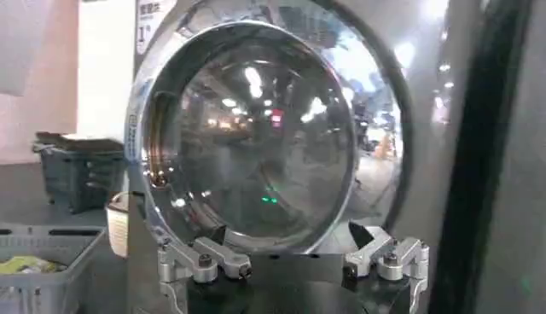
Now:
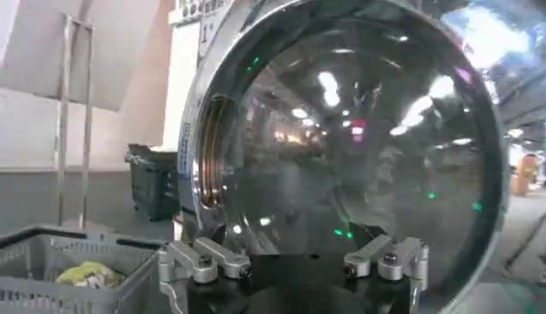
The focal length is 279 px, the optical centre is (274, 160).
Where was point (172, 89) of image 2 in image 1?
[85, 70]
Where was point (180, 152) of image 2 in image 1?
[127, 140]
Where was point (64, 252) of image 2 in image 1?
out of view
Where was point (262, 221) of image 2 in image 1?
[204, 193]
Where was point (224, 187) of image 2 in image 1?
[170, 169]
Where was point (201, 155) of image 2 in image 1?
[148, 142]
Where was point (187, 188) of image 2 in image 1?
[137, 173]
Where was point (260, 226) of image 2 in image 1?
[203, 199]
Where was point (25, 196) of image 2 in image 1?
out of view
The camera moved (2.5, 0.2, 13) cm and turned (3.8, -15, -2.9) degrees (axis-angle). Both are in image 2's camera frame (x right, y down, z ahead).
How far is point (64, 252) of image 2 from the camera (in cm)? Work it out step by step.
Same point in image 1: out of view, so can't triangulate
Depth ≈ 88.0 cm
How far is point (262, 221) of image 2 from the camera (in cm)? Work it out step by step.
Same point in image 1: (204, 193)
Lens distortion: small
Corrected for the turn = (204, 193) rotated by (-3.8, 15, 2.9) degrees = (276, 209)
Parallax in x = 276 − 262 = 14 px
Pixels from centre = 276 − 274 = 2 px
Depth = (focal length × move right − pixels from centre × move ahead) ÷ parallax = (279 × 2.5 − 2 × 13) ÷ 14 = (697.5 − 26) ÷ 14 = 671.5 ÷ 14 = 48.0 cm
